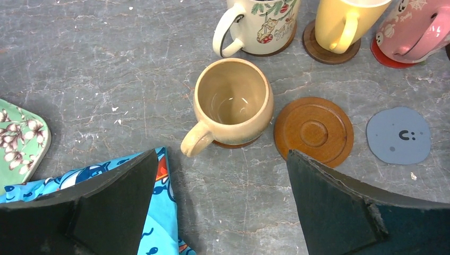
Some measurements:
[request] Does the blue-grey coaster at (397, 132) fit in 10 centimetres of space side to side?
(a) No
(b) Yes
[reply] (b) Yes
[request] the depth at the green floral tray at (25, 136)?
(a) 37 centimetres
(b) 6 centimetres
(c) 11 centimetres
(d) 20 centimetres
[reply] (a) 37 centimetres
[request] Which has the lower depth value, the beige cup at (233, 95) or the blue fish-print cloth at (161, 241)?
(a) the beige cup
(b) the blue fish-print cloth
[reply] (b) the blue fish-print cloth
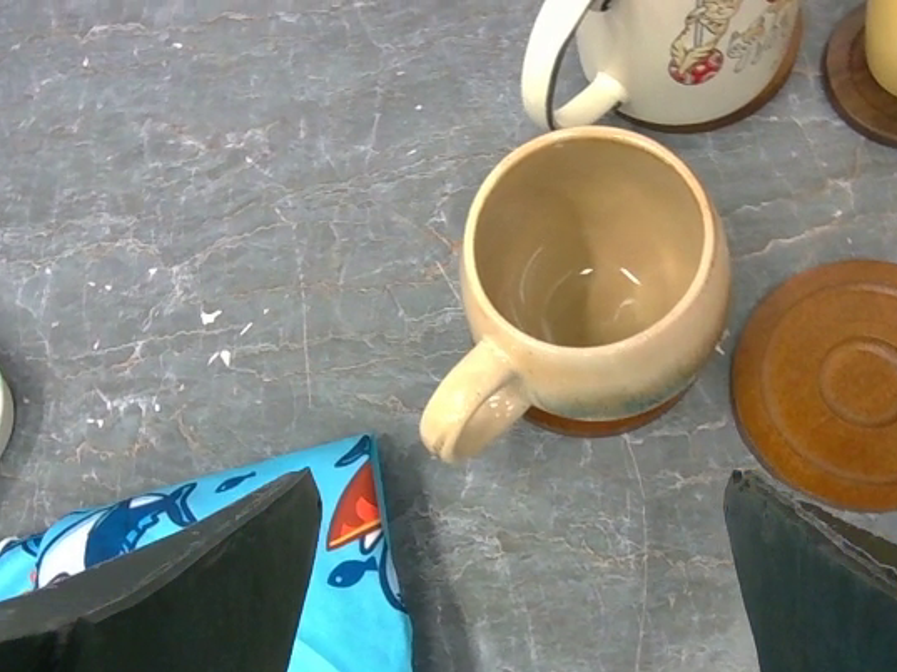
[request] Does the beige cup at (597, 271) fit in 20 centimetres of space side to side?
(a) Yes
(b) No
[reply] (a) Yes
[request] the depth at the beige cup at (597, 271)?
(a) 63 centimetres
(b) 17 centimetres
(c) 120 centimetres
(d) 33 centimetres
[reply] (d) 33 centimetres
